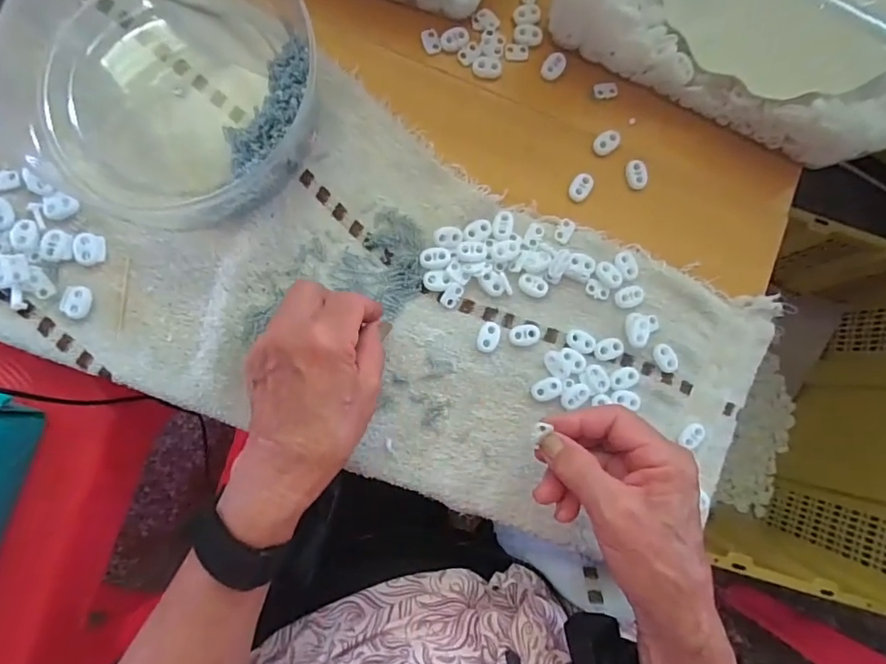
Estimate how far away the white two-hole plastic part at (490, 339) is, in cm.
37.2
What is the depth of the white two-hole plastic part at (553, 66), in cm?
39.9
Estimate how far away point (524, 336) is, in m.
0.372
